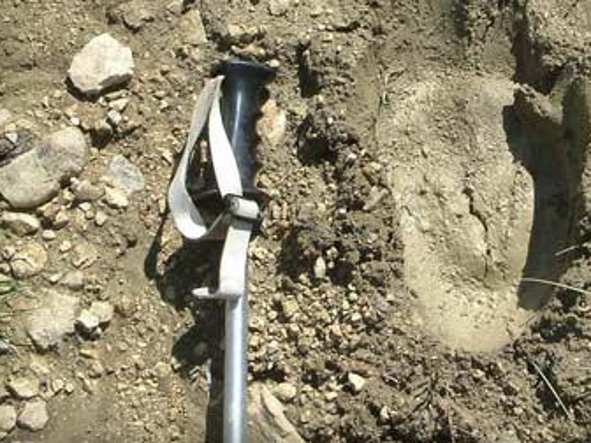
Euclidean the trekking pole seen at (236, 222)–the black pole grip seen at (243, 111): 0.10 meters
longest side of the black pole grip seen at (243, 111): 0.12 meters
width of the black pole grip seen at (243, 111): 0.03 meters
